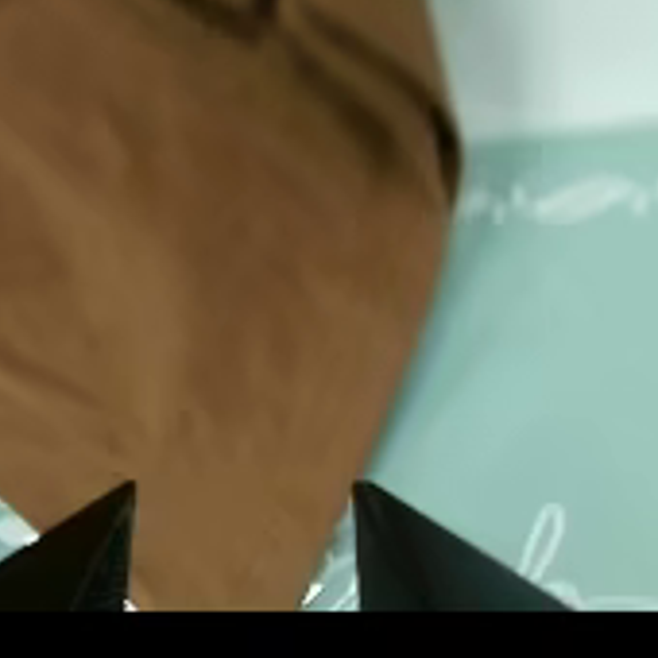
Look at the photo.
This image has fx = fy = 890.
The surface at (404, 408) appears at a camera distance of 282 mm.
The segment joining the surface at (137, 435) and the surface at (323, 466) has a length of 76 mm.
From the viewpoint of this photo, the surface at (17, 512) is 377 mm away.
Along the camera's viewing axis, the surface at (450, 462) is 278 mm out.
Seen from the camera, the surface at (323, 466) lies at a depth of 300 mm.
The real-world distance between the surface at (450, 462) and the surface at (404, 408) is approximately 22 mm.
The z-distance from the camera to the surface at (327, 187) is 271 mm.
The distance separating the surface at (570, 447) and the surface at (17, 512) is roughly 240 mm.
